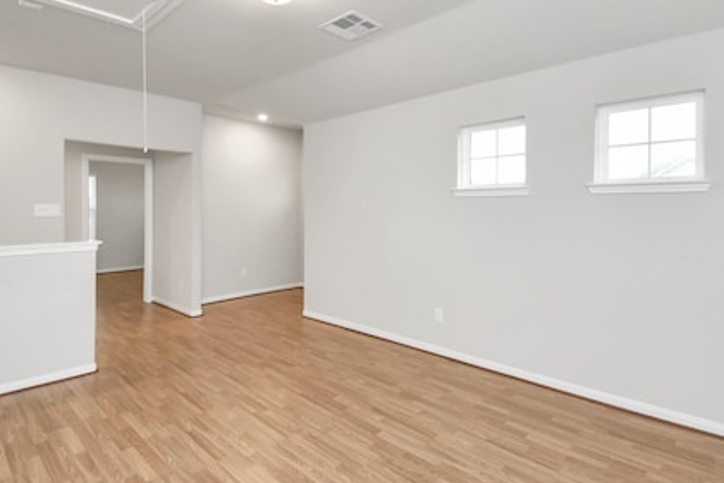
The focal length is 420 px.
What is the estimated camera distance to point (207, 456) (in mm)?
2372

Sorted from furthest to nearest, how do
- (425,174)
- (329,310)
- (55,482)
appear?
(329,310)
(425,174)
(55,482)

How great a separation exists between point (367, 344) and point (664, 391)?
2.41m

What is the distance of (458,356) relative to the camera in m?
4.01

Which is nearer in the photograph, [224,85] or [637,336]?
[637,336]

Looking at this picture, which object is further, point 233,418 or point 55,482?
point 233,418

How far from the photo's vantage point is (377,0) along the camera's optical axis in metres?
2.50

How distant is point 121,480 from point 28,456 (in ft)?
2.11

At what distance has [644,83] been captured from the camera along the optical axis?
2881mm

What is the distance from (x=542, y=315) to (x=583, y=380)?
515 millimetres

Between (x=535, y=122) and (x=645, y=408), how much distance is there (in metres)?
2.14

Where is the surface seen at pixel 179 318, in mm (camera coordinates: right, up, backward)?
(-2284, -941, -5109)

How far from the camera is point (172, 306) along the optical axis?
5.55 m

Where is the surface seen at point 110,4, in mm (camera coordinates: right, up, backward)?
(-1598, 1504, -2412)

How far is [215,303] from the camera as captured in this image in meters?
5.88

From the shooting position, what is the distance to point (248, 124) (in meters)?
6.16

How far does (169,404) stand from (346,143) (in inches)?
126

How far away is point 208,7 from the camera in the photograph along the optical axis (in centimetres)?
252

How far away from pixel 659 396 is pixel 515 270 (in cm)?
120

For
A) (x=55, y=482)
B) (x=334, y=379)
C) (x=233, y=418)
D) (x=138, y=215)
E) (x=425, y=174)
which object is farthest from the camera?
(x=138, y=215)

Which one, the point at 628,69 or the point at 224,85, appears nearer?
the point at 628,69

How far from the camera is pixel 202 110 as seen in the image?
507 cm

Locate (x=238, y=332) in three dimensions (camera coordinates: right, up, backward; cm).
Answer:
(-140, -99, -464)
